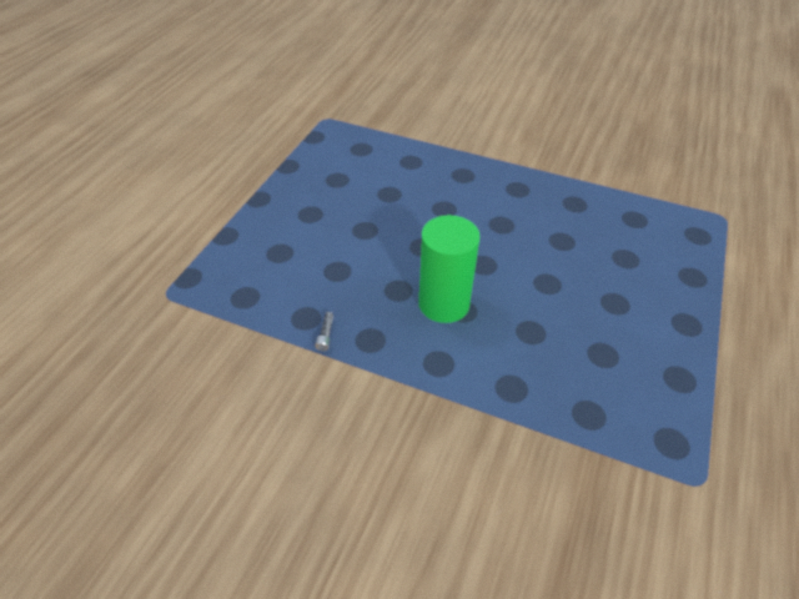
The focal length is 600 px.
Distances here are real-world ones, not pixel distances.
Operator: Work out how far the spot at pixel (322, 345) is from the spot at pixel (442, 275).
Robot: 0.089 m
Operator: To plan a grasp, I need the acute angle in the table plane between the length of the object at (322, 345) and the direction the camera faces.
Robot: 5°
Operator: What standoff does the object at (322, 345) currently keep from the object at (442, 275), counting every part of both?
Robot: 0.060 m
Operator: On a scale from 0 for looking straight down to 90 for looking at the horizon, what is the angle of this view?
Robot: 41°
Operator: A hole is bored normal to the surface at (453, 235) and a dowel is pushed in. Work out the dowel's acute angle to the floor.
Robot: 90°
